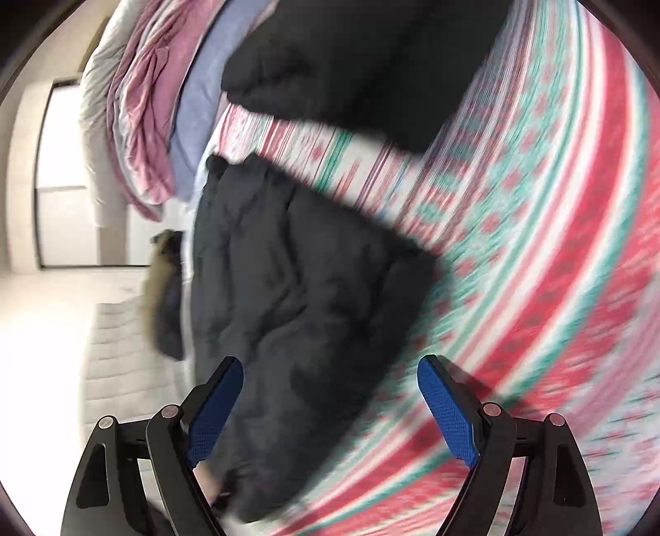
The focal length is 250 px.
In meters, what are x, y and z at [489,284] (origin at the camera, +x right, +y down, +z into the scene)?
(0.068, -0.001, 0.094)

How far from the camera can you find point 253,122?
30.0 cm

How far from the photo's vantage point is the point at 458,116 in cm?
9.2

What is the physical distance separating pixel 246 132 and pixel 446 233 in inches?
13.96

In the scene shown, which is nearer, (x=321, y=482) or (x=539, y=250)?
(x=539, y=250)

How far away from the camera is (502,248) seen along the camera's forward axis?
87mm

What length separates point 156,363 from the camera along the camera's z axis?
1.04 m

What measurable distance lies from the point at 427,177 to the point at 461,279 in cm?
5.3

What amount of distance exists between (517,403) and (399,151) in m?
0.14

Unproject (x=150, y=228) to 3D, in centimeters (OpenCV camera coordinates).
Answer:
(-161.2, -54.0, 183.6)

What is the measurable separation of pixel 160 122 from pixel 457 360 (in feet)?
2.38

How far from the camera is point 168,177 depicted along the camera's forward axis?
52.4 centimetres

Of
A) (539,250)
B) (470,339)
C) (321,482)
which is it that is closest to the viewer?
(539,250)

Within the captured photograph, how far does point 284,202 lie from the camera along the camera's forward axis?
132mm

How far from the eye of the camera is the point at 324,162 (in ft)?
0.58

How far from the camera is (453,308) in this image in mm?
108

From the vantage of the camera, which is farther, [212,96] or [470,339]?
[212,96]
